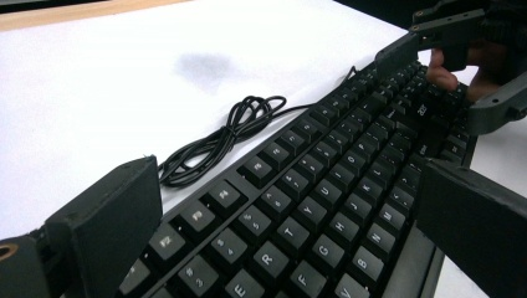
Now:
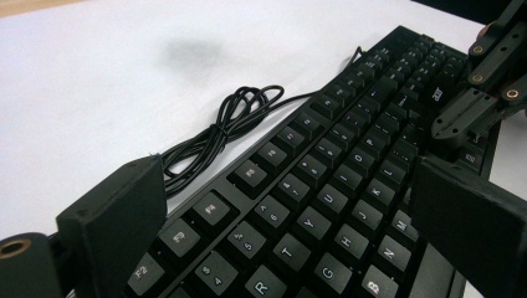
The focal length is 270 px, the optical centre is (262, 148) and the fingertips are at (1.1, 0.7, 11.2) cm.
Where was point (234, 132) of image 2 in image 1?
[241, 134]
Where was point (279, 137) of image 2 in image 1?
[282, 138]
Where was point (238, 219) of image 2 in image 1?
[246, 204]
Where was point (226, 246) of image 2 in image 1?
[237, 225]
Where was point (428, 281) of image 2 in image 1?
[409, 262]
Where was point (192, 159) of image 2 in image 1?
[204, 155]
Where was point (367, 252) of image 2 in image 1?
[357, 236]
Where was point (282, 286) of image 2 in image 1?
[285, 259]
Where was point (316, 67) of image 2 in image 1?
[315, 82]
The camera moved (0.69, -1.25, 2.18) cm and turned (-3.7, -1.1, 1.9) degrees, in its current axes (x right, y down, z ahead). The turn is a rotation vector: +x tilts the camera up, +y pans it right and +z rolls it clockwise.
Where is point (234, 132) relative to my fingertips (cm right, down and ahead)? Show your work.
In image 1: (241, 134)
Lens distortion: small
With the camera's turn undone = (241, 134) rotated by (3.7, 1.1, -1.9) degrees = (245, 117)
Parallax in y = 117 - 132 = -15 px
Pixels from centre = 117 - 148 = -31 px
Depth = (focal length × move down - pixels from centre × move ahead) / parallax = (270 × (-1.25) - (-31) × 2.18) / (-15) = (-337.5 - (-67.58)) / (-15) = -269.92 / (-15) = 18.0 cm
Right of the camera = (x - centre x) × depth / focal length = (234 - 262) × 18.0 / 270 = -1.9 cm
Down from the camera = (y - centre y) × depth / focal length = (132 - 148) × 18.0 / 270 = -1.1 cm
Offset = (right, down, depth) - fingertips = (-1.9, -1.1, 18.0) - (1.1, 0.7, 11.2) = (-3.0, -1.8, 6.8) cm
Would the fingertips close on that exact spot? no
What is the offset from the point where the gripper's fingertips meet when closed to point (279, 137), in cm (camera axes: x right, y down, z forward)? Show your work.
In image 1: (282, 138)
Lens distortion: small
With the camera's turn undone = (282, 138) rotated by (3.7, 1.1, -1.9) degrees = (287, 120)
Parallax in y = 120 - 137 = -17 px
Pixels from centre = 120 - 148 = -28 px
Depth = (focal length × move down - pixels from centre × move ahead) / parallax = (270 × (-1.25) - (-28) × 2.18) / (-17) = (-337.5 - (-61.04)) / (-17) = -276.46 / (-17) = 16.3 cm
Right of the camera = (x - centre x) × depth / focal length = (279 - 262) × 16.3 / 270 = 1.0 cm
Down from the camera = (y - centre y) × depth / focal length = (137 - 148) × 16.3 / 270 = -0.7 cm
Offset = (right, down, depth) - fingertips = (1.0, -0.7, 16.3) - (1.1, 0.7, 11.2) = (-0.1, -1.4, 5.1) cm
Would the fingertips close on that exact spot? no
